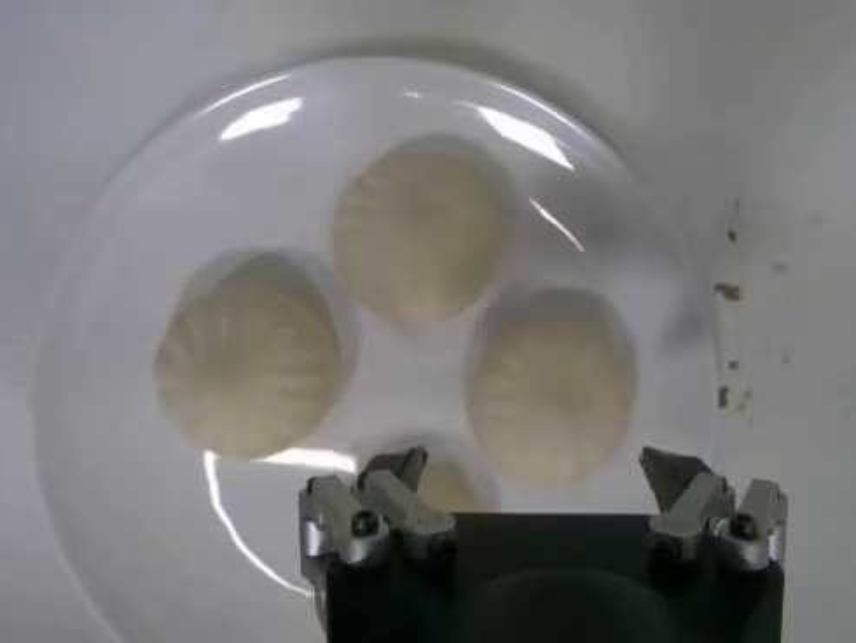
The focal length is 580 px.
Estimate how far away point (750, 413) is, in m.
0.315
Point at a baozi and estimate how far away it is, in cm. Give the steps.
Pixel: (418, 228)
Endpoints: (360, 295), (486, 169)
Size in pixels = √((486 - 360)² + (295 - 169)²) = 178 px
Actual size ≈ 8.7 cm
Depth = focal length · actual size / size in pixels = 580 · 8.7 / 178 = 28.3 cm
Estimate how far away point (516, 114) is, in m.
0.275
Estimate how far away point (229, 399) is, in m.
0.255
